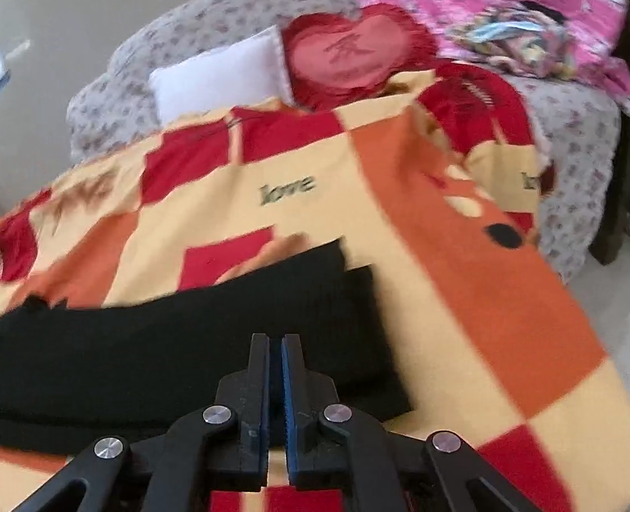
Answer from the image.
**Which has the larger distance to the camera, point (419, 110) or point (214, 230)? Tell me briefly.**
Checking point (419, 110) against point (214, 230), the farther from the camera turns out to be point (419, 110).

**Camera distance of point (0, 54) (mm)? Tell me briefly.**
Point (0, 54) is at a depth of 903 millimetres.

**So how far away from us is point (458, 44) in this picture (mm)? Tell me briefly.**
From where the picture was taken, point (458, 44) is about 746 millimetres away.

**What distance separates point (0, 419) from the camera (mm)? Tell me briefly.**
In this image, the depth of point (0, 419) is roughly 169 millimetres.

